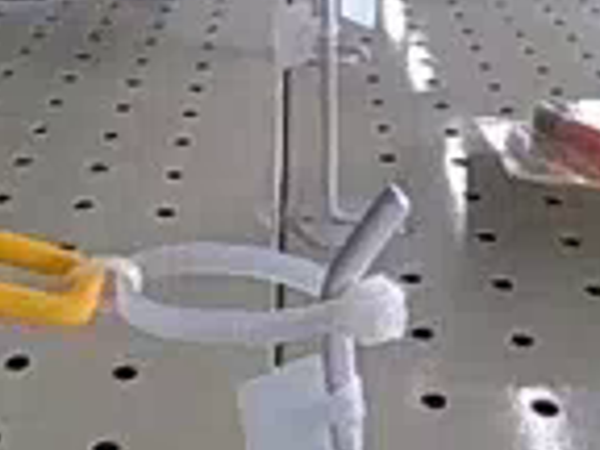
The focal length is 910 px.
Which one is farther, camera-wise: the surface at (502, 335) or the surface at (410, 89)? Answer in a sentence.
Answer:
From the camera's viewpoint, the farther of the surface at (502, 335) and the surface at (410, 89) is the surface at (410, 89).
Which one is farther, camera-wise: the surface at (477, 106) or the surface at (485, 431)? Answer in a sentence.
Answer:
From the camera's viewpoint, the farther of the surface at (477, 106) and the surface at (485, 431) is the surface at (477, 106).
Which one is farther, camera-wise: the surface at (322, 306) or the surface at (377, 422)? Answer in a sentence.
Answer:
From the camera's viewpoint, the farther of the surface at (322, 306) and the surface at (377, 422) is the surface at (377, 422).
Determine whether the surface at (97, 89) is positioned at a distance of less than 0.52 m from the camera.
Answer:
Yep.
